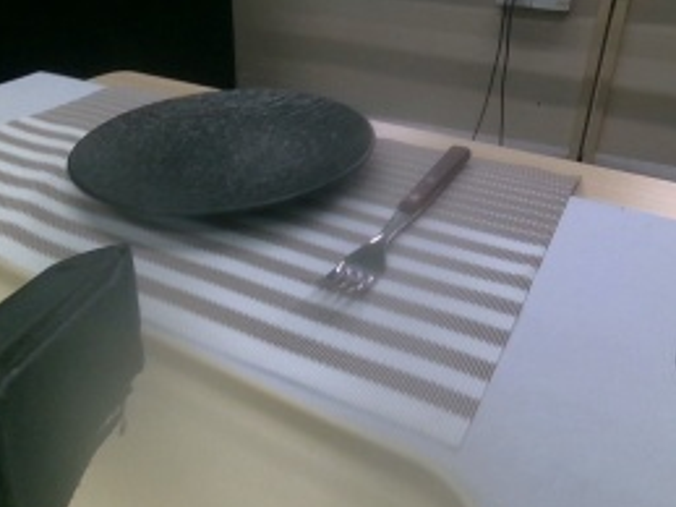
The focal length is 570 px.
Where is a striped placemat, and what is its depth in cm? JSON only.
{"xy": [392, 351], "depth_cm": 25.1}
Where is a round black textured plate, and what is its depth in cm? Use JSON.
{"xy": [225, 152], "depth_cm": 41.4}
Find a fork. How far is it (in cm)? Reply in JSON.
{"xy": [358, 267], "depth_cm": 30.5}
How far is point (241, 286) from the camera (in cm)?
29.2
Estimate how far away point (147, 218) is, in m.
0.349
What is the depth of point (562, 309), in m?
0.276
